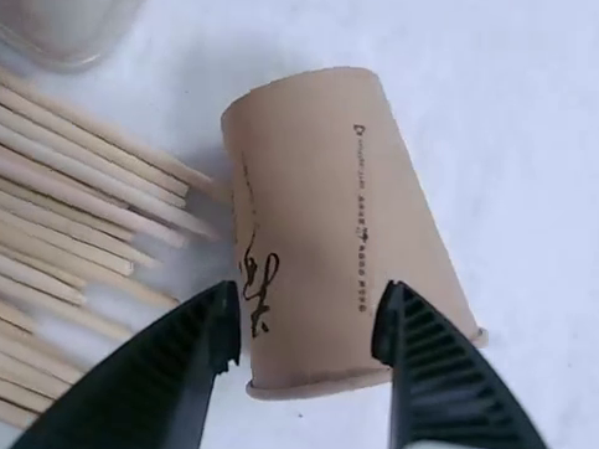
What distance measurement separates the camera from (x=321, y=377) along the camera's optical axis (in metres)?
0.146

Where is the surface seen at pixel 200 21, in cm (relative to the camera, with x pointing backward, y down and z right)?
(-21.0, -7.6, -3.7)

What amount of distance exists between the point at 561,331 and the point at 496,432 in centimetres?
16.4

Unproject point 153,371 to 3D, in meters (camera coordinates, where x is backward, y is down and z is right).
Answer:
(-0.100, 0.027, -0.026)

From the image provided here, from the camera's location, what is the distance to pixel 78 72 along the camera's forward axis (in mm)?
198

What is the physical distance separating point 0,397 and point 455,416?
0.519ft

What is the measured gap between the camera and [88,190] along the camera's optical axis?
0.624 feet

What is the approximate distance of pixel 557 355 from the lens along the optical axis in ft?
0.754

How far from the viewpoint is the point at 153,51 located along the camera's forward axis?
20.6 cm

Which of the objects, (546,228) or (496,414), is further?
(546,228)

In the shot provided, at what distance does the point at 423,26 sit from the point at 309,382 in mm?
155

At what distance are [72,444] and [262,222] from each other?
87 mm

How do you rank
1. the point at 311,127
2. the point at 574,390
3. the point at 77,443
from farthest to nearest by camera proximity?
the point at 574,390, the point at 311,127, the point at 77,443

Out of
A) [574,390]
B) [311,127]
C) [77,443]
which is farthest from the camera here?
[574,390]

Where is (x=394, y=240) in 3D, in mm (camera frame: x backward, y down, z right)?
(-156, 4, 26)

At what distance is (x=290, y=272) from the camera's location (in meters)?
0.154

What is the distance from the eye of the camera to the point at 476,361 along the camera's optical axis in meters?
0.104

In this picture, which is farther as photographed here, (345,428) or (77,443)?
(345,428)

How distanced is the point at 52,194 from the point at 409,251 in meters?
0.119

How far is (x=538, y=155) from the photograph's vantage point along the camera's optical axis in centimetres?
23.6

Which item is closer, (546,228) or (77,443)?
(77,443)

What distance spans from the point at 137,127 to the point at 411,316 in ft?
0.426

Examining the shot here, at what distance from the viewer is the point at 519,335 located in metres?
0.227
